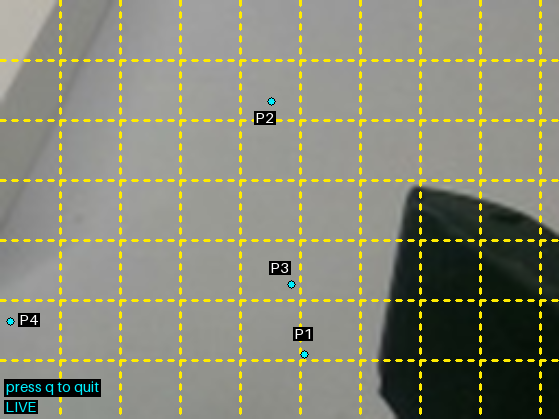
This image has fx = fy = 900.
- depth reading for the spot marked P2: 10 in
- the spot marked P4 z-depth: 7 in
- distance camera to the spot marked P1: 8 in
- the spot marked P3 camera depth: 8 in
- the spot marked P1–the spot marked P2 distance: 3 in
